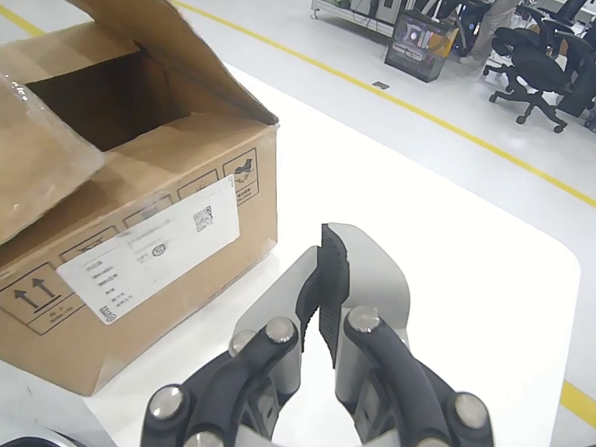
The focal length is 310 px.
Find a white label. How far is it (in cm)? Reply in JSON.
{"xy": [121, 273], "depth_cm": 21.8}
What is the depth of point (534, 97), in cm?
243.2
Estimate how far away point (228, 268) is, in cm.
32.7
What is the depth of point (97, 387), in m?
0.266
